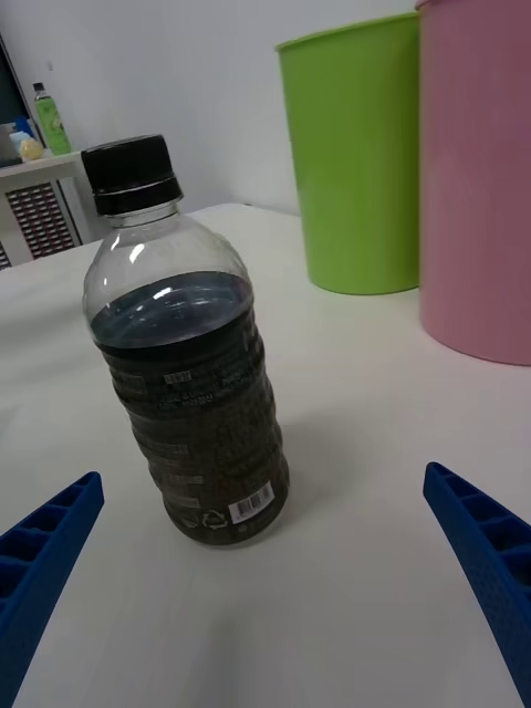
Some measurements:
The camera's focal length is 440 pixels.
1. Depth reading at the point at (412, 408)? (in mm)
Close to 285 mm.
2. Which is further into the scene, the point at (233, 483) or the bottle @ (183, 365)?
It would be the point at (233, 483).
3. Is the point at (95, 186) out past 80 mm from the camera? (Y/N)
Y.
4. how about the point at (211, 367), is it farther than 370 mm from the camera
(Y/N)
N.
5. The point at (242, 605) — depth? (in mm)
About 192 mm from the camera.
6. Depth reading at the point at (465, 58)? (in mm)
Its depth is about 236 mm.
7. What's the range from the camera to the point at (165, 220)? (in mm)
Depth: 154 mm.
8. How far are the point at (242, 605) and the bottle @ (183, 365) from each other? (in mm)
About 115 mm.
